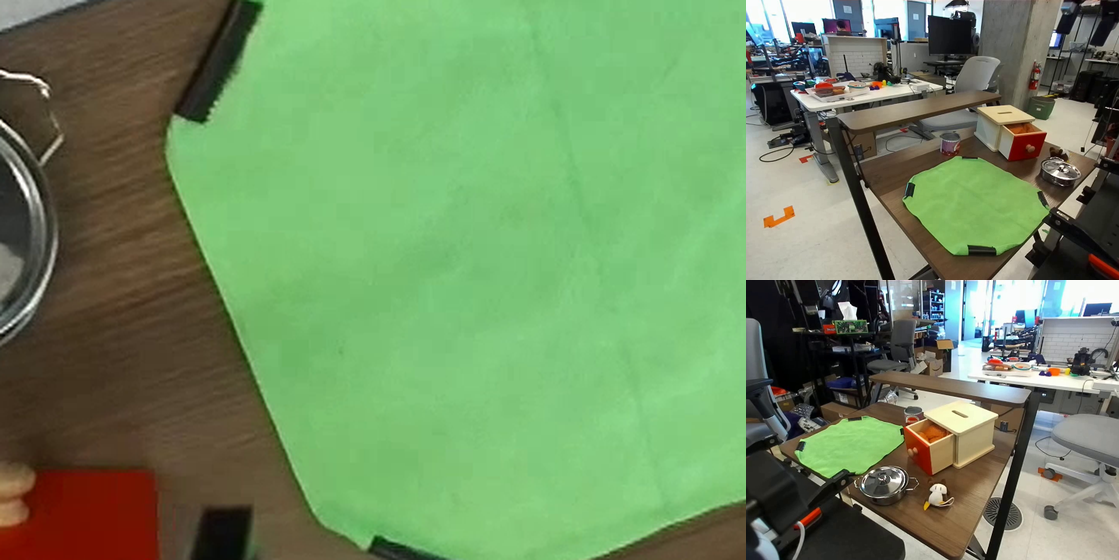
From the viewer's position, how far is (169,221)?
49.8 cm

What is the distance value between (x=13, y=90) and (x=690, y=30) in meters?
0.260

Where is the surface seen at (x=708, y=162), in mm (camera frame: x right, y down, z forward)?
(137, -47, 515)

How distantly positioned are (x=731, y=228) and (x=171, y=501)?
0.862 ft

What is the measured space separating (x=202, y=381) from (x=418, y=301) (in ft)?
0.314

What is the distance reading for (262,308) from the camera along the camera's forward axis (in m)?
0.510

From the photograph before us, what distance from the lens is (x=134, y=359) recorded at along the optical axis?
51.1cm

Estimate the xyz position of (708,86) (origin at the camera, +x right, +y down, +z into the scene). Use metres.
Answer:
(0.134, -0.076, 0.506)

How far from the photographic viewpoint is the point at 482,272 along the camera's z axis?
516 mm

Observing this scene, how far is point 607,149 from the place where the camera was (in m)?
0.508

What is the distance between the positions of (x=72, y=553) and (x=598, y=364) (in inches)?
9.08

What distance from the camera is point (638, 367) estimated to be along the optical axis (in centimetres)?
53.6

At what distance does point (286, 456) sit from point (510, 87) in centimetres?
17.8

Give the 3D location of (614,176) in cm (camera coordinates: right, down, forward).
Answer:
(9.7, -4.1, 51.1)

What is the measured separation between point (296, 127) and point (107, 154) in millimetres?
73

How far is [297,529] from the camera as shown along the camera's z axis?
0.542m

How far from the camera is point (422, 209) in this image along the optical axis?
1.659 feet

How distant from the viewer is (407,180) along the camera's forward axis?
0.502m
